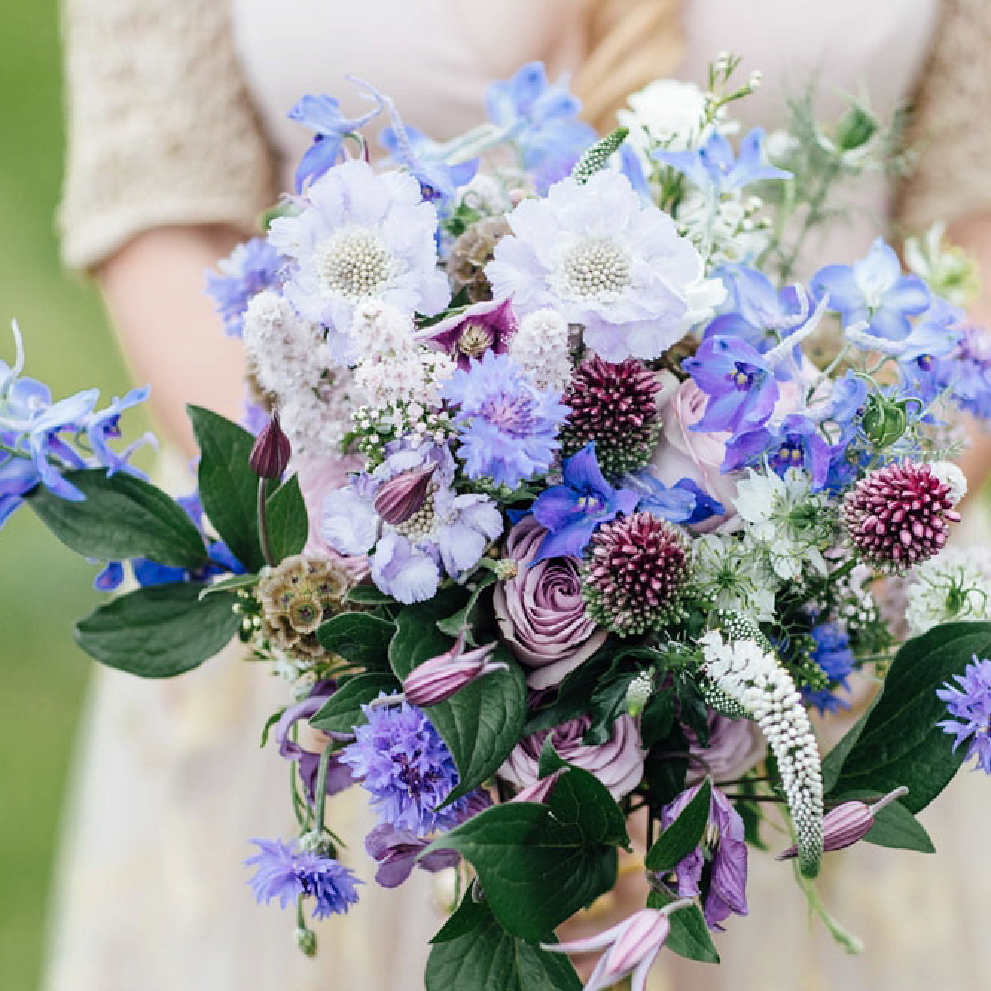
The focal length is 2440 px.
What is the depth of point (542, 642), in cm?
76.0
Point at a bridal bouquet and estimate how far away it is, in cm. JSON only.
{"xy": [555, 528], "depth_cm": 75.4}
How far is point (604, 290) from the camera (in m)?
0.745
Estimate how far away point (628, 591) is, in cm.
74.0
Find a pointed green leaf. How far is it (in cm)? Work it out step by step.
Pixel: (122, 520)
Endpoints: (29, 494), (206, 545)
Apparent size = sqrt((206 - 29)^2 + (545 - 494)^2) = 184 px
Actual size ≈ 6.2 cm
Depth = focal length * actual size / apparent size = 2440 * 6.2 / 184 = 82.2 cm
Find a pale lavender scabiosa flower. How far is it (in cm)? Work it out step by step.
Pixel: (600, 267)
Endpoints: (509, 216), (689, 311)
Apparent size = sqrt((689 - 509)^2 + (311 - 216)^2) = 204 px
Actual size ≈ 6.2 cm
Depth = focal length * actual size / apparent size = 2440 * 6.2 / 204 = 74.2 cm
